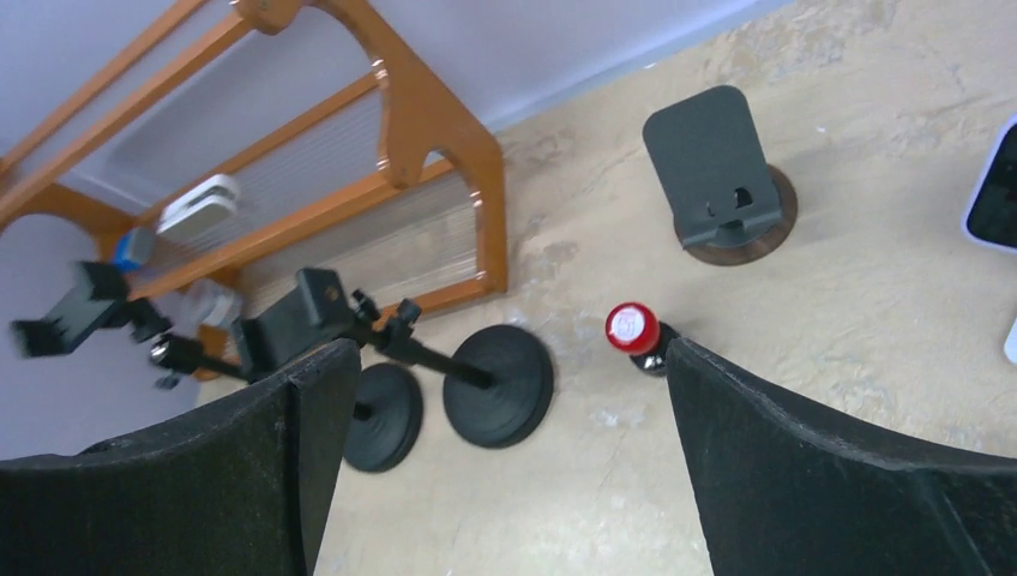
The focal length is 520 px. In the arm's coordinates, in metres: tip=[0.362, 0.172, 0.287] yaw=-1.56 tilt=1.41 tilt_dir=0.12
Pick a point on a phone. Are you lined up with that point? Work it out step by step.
Phone: pixel (990, 215)
Where the gripper would land, going straight down: (728, 474)
Offset right in the image ≈ 0.168 m
Offset up in the image ≈ 0.106 m
Image right, in the arm's axes = (cos(yaw), sin(yaw)) = (cos(-1.56), sin(-1.56)) = (0.011, -1.000)
Image up, in the arm's axes = (-sin(yaw), cos(yaw)) = (1.000, 0.011)
Move = offset right * image right + offset up * image up = 0.168 * (0.011, -1.000) + 0.106 * (1.000, 0.011) = (0.108, -0.167) m
Target = tip + move = (0.362, 0.172) + (0.108, -0.167) = (0.470, 0.005) m
Distance to move = sqrt(0.108^2 + (-0.167)^2) = 0.199 m
Lined up (within 0.02 m)? 0.199 >= 0.02, so no
